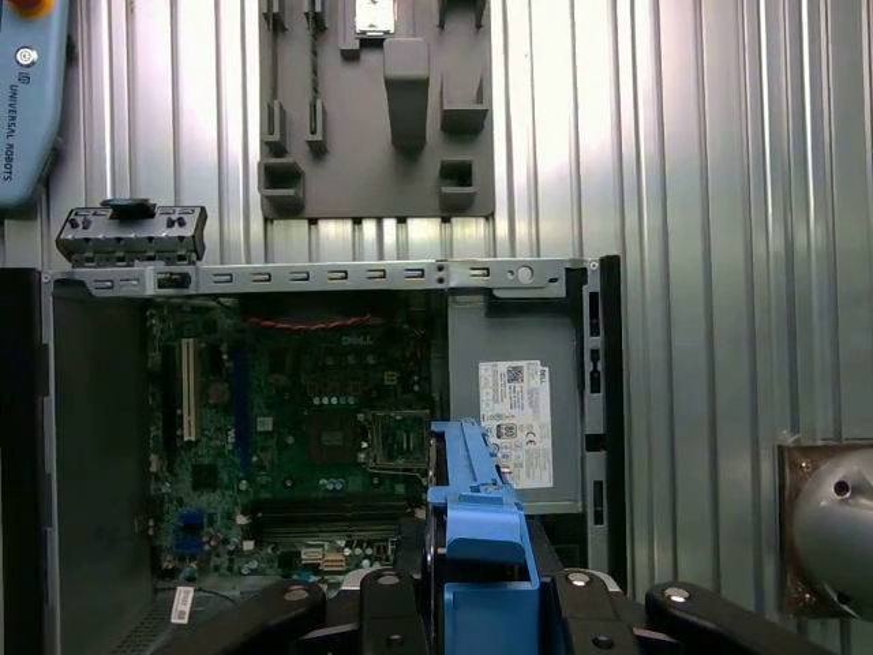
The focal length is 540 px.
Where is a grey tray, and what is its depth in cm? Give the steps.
Position in the image: (374, 111)
Endpoints: (261, 109), (490, 109)
Apparent span = 490 - 261 = 229 px
Real span ≈ 19.7 cm
Distance = focal length · real span / apparent span = 540 · 19.7 / 229 = 46.5 cm
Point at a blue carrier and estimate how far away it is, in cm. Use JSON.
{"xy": [471, 479], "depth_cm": 16.6}
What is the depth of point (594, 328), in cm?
32.0
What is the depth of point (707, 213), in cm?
49.7
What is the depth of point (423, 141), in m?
0.472
